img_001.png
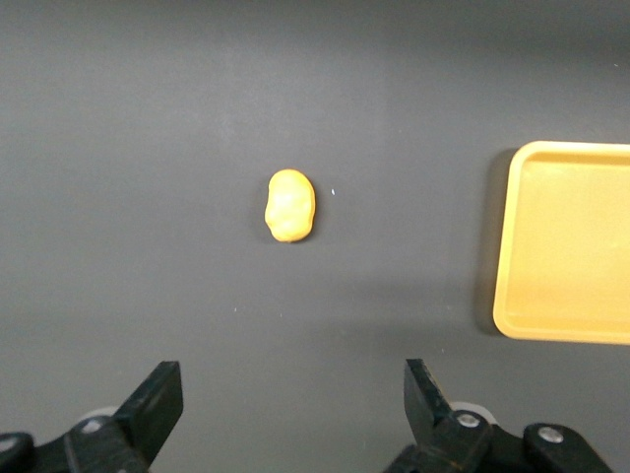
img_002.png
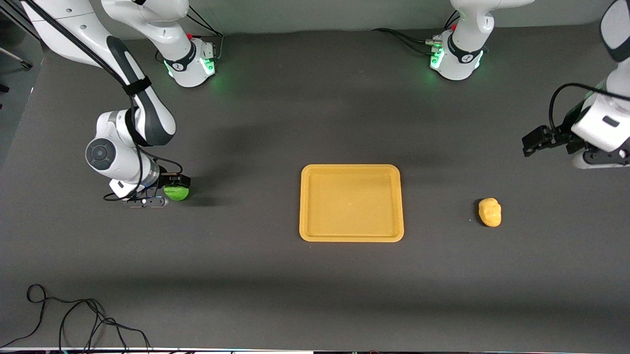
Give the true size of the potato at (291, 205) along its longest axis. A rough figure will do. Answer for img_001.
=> Approximately 95 millimetres.
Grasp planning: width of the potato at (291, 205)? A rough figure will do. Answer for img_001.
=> My estimate is 65 millimetres.
